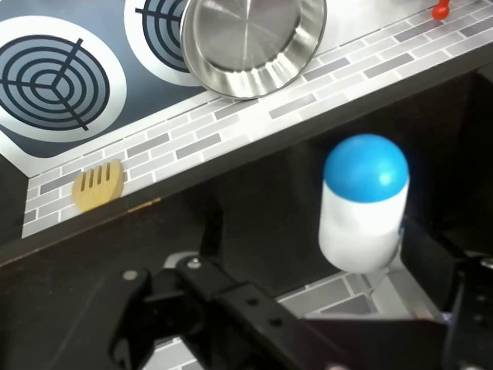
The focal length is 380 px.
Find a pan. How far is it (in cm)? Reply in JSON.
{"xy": [246, 40], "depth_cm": 32.4}
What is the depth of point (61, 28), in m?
0.286
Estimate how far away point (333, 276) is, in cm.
23.1
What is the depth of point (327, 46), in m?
0.356
